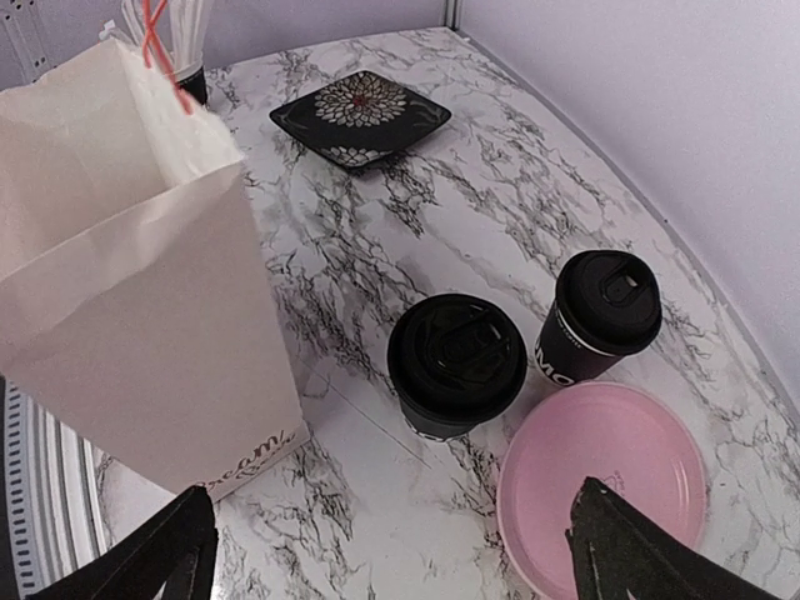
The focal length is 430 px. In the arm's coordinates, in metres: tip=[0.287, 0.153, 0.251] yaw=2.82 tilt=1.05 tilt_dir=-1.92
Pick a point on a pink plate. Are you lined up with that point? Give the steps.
Pink plate: pixel (606, 431)
Spot straight below the gripper: (378, 542)
Error right in the picture ≈ 0.201 m
Error up in the picture ≈ 0.079 m
Picture right, in the arm's axes = (cos(yaw), sin(yaw)) = (cos(2.82), sin(2.82)) = (-0.949, 0.316)
Picture up, in the arm's axes = (-sin(yaw), cos(yaw)) = (-0.316, -0.949)
Move = error right * picture right + error up * picture up = 0.201 * (-0.949, 0.316) + 0.079 * (-0.316, -0.949) = (-0.216, -0.011) m
Target = tip + move = (0.287, 0.153) + (-0.216, -0.011) = (0.071, 0.142) m
Length of the move = sqrt((-0.216)^2 + (-0.011)^2) = 0.216 m
Lined up (within 0.02 m)? 0.216 >= 0.02, so no
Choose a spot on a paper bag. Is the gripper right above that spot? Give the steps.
Paper bag: pixel (140, 330)
Spot straight below the gripper: (378, 542)
Error right in the picture ≈ -0.093 m
Error up in the picture ≈ 0.061 m
Picture right, in the arm's axes = (cos(yaw), sin(yaw)) = (cos(2.82), sin(2.82)) = (-0.949, 0.316)
Picture up, in the arm's axes = (-sin(yaw), cos(yaw)) = (-0.316, -0.949)
Move = error right * picture right + error up * picture up = -0.093 * (-0.949, 0.316) + 0.061 * (-0.316, -0.949) = (0.069, -0.087) m
Target = tip + move = (0.287, 0.153) + (0.069, -0.087) = (0.356, 0.066) m
Length of the move = sqrt(0.069^2 + (-0.087)^2) = 0.111 m
Lined up (within 0.02 m)? 0.111 >= 0.02, so no
